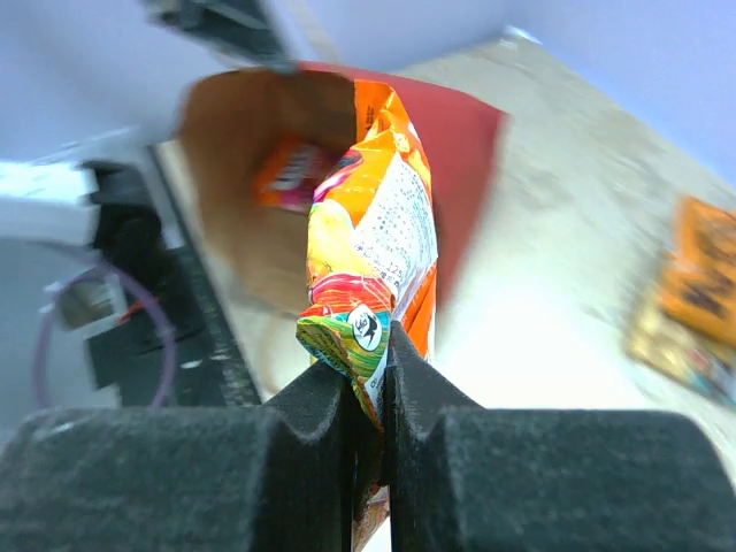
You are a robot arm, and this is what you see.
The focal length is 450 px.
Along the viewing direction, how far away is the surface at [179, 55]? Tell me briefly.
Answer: About 0.644 m.
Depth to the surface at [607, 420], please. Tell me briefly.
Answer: Roughly 0.034 m from the viewpoint.
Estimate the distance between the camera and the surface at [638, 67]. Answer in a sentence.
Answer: That's 0.712 m.
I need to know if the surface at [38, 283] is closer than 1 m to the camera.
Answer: yes
